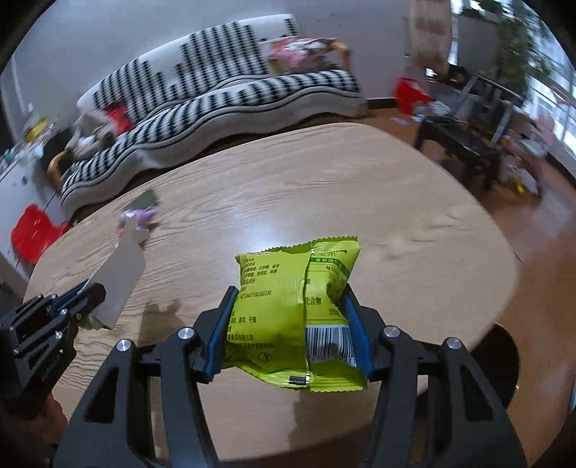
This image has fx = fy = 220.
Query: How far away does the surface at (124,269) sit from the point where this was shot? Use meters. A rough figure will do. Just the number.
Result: 0.17
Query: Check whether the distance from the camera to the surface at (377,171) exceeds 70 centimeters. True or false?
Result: False.
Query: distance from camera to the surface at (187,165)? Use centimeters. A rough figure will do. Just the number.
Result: 46
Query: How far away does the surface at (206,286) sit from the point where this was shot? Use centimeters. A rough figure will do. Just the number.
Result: 24
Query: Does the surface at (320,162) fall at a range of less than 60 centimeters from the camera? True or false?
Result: True.
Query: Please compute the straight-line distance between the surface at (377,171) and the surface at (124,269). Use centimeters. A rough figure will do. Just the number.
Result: 37
